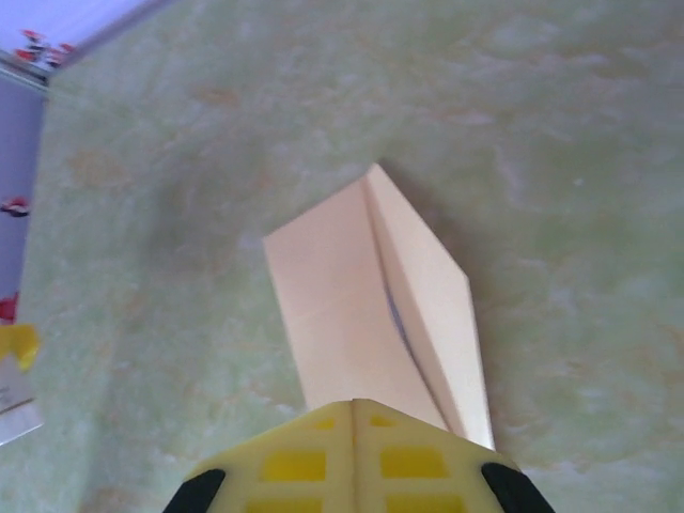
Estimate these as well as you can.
1. How far back from the lens is the spot at (527, 145)? A rough figure will do. Don't use digits.
Two hundred fifty-seven millimetres.
2. Is the spot at (39, 259) nearer the camera than the spot at (397, 300) is?
Nope.
3. The spot at (237, 390) is how far from the spot at (39, 259)? A rough figure will do. Don't use digits.
Four hundred forty-eight millimetres.
4. Find the depth of the spot at (47, 453). A rough figure will do. Don't use digits.
Five hundred eighteen millimetres.
